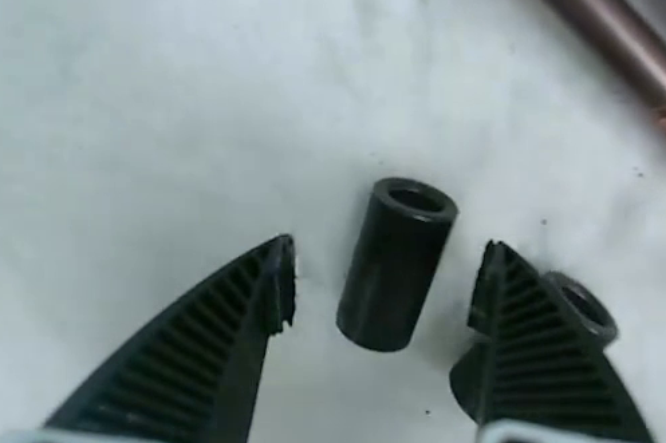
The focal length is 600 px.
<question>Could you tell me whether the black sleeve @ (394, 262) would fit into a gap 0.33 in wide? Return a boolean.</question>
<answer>False</answer>
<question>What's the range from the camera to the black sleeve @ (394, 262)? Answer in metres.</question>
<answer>Approx. 0.14 m.</answer>
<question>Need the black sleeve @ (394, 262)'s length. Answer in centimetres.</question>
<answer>Approx. 4 cm.</answer>
